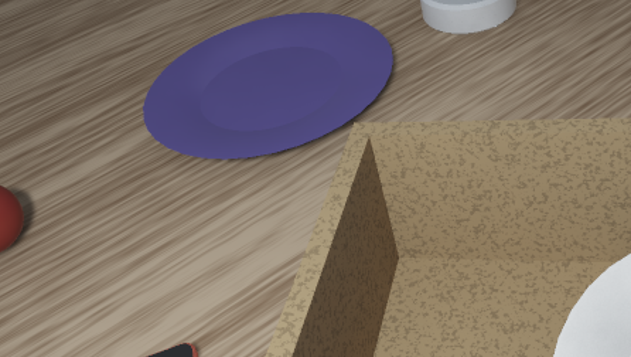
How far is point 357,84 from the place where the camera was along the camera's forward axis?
0.799 meters

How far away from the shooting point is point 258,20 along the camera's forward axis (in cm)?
93.4

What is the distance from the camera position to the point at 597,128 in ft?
1.641

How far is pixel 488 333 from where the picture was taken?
0.548 m

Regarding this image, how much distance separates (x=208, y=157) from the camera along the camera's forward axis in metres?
0.756

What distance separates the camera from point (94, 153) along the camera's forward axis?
32.65 inches

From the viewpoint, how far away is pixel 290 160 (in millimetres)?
749

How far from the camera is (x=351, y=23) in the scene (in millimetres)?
886

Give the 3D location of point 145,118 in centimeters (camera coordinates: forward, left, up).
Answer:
(83.0, 16.3, 5.9)

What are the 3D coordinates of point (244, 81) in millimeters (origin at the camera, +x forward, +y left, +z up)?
(862, 72, 99)

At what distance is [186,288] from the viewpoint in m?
0.657

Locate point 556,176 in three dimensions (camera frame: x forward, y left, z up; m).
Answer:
(0.529, -0.157, 0.001)
